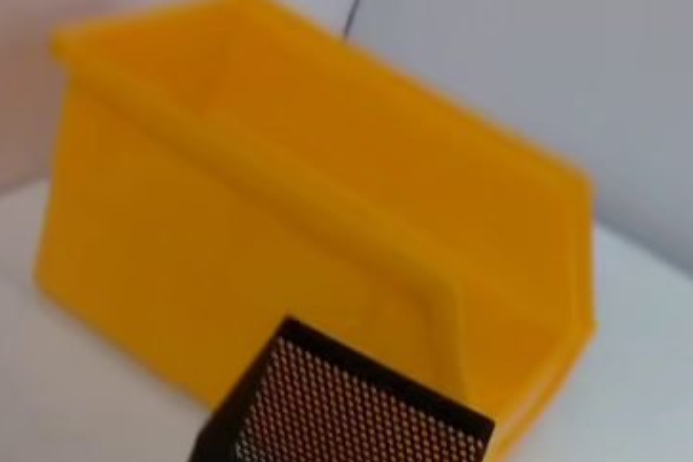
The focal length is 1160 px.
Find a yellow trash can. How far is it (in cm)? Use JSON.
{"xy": [254, 176], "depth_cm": 41.1}
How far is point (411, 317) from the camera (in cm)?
40.0
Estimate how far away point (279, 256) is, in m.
0.422
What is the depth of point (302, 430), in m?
0.368
